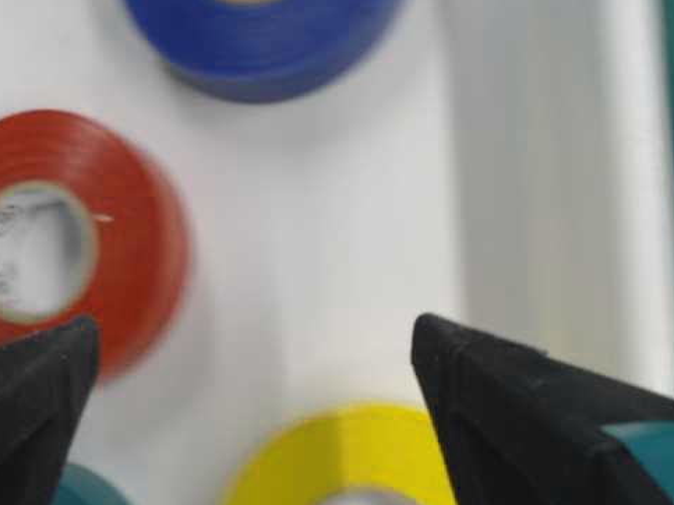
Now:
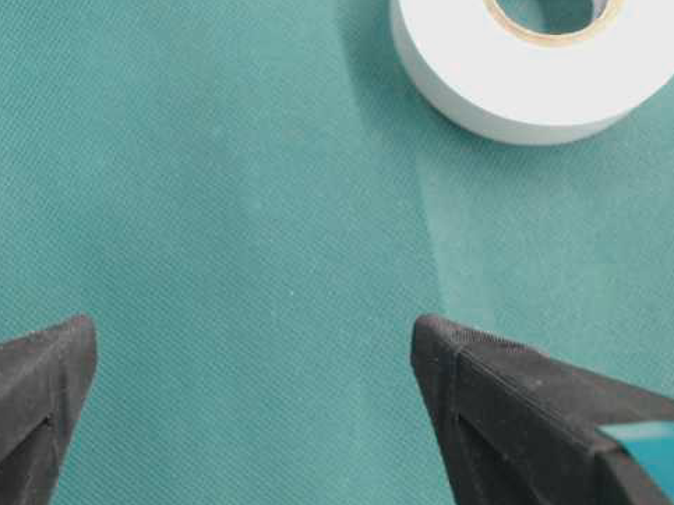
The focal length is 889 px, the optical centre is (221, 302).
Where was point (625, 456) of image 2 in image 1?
on the gripper
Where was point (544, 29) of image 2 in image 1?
out of view
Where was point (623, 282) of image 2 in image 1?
out of view
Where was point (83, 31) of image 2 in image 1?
out of view
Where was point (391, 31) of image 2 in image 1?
out of view
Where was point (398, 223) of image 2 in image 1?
out of view
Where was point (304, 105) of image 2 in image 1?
out of view
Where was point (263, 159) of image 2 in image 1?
out of view
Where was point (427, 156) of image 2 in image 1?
out of view
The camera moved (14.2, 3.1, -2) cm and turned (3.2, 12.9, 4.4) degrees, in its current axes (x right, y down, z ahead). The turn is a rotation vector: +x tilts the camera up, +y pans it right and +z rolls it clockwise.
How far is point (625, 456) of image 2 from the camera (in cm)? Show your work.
Same point in image 1: it moves with the camera, so can't triangulate
Depth: about 8.9 cm
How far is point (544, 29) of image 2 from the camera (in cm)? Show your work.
Same point in image 1: out of view, so can't triangulate
Depth: about 23.7 cm
